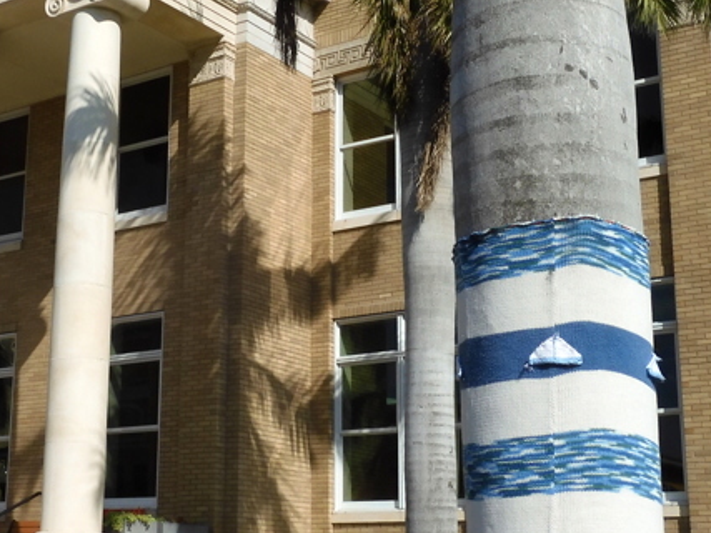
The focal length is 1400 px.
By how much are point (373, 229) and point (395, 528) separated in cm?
409

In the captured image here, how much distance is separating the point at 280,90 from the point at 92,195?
4.19 metres

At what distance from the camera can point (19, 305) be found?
20.5m

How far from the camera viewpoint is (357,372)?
19.1m

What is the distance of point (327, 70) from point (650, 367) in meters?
16.5

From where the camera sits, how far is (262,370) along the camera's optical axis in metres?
18.3

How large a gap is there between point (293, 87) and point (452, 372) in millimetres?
8456

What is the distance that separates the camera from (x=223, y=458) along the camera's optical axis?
57.2ft

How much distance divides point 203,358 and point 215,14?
4.77 meters

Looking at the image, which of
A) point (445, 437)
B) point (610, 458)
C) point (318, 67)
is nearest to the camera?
point (610, 458)

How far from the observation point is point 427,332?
12786mm

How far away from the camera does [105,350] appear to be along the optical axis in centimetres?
1635

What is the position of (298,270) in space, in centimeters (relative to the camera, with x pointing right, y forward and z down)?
(-80, 1946, 6)

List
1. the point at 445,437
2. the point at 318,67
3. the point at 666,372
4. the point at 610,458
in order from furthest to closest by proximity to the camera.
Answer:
the point at 318,67
the point at 666,372
the point at 445,437
the point at 610,458

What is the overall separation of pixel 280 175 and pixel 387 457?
4.13m

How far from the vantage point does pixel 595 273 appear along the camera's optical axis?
4.17m

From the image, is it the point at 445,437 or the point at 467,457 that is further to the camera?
the point at 445,437

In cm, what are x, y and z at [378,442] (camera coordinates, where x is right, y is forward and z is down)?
(30, 1872, 234)

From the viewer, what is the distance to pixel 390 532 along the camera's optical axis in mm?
18254

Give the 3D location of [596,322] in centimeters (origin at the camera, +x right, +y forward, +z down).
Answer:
(69, 413, 16)

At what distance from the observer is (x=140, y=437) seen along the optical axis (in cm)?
1908

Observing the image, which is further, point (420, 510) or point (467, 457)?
point (420, 510)
